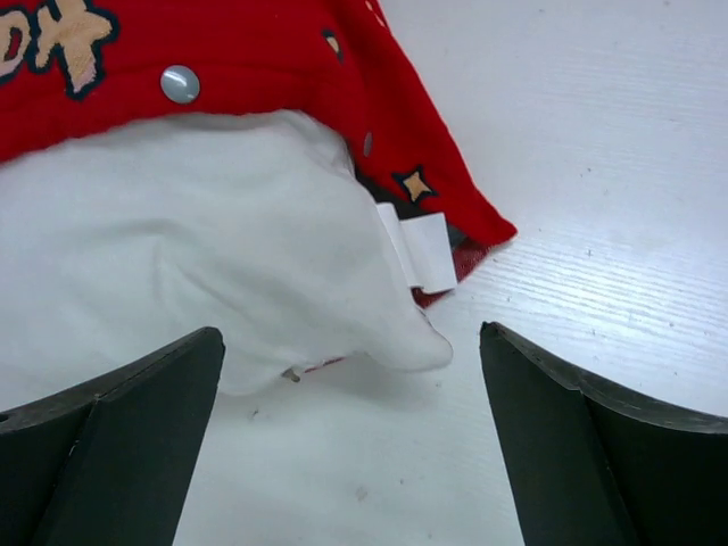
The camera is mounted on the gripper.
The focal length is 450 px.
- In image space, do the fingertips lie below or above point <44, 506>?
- In the camera image, the fingertips are above point <44, 506>.
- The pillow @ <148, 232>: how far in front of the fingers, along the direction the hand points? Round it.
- 0.05 m or so.
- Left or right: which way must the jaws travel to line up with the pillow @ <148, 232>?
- It's left for the pillow @ <148, 232>.
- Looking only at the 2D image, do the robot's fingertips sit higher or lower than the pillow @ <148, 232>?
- The robot's fingertips are lower in the 2D image.
